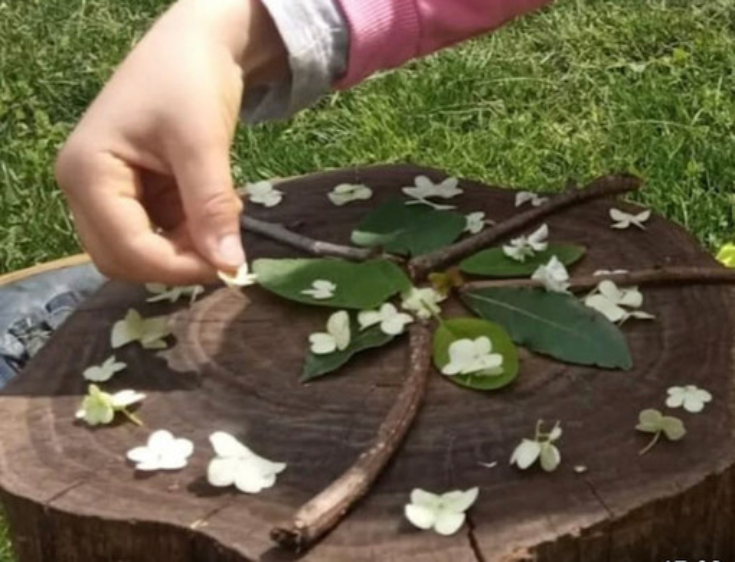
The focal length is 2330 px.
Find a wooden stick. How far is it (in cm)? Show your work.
Location: (520, 221)
Endpoints: (411, 270), (636, 177)
Size in pixels = sqrt((636 - 411)^2 + (270 - 177)^2) = 243 px
True size ≈ 10.4 cm
Distance from the camera = focal length * true size / size in pixels = 2330 * 10.4 / 243 = 99.7 cm
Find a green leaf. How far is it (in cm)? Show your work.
Location: (554, 324)
Endpoints: (466, 293), (631, 359)
Size in pixels = sqrt((631 - 466)^2 + (359 - 293)^2) = 178 px
True size ≈ 7.0 cm
Distance from the camera = focal length * true size / size in pixels = 2330 * 7.0 / 178 = 91.6 cm
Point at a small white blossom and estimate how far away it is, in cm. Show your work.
Location: (239, 466)
Endpoints: (209, 441), (274, 483)
Size in pixels = sqrt((274 - 209)^2 + (483 - 441)^2) = 77 px
True size ≈ 2.8 cm
Distance from the camera = focal length * true size / size in pixels = 2330 * 2.8 / 77 = 84.7 cm
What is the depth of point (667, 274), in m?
0.951
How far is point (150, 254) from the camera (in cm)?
85.8
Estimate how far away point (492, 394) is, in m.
0.884
